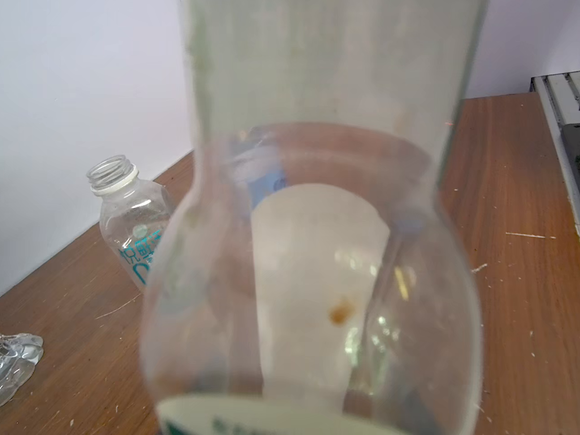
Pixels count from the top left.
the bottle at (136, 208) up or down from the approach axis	Down.
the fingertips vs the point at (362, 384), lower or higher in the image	Higher.
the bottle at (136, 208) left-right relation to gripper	Left.
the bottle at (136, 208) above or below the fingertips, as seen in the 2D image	Above.
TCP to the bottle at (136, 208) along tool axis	17.3 cm.
